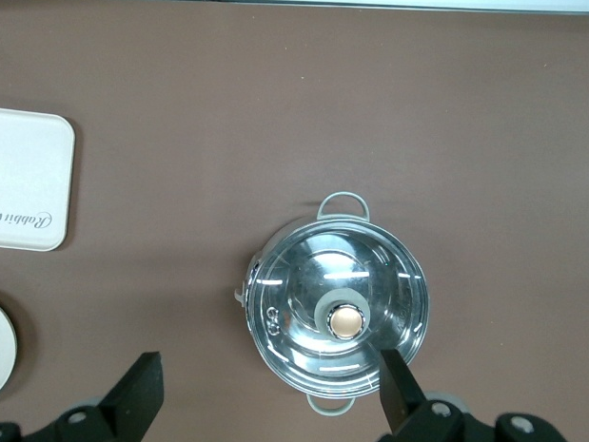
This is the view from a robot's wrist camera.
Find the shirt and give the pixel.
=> not in view
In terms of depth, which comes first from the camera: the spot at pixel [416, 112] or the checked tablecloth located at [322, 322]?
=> not found
